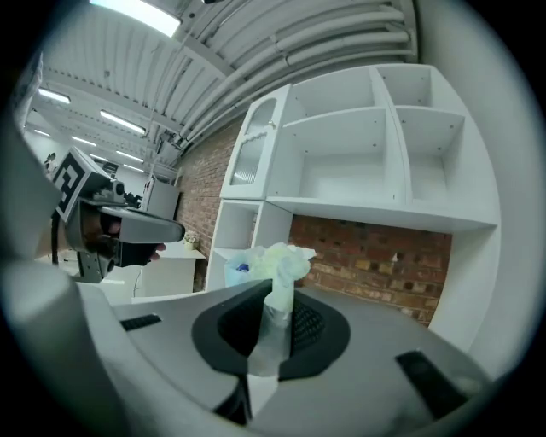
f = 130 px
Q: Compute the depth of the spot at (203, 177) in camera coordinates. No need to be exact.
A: Somewhere near 163 cm.
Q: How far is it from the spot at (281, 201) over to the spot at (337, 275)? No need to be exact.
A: About 44 cm apart.
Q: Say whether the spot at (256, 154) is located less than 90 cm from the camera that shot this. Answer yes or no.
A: Yes
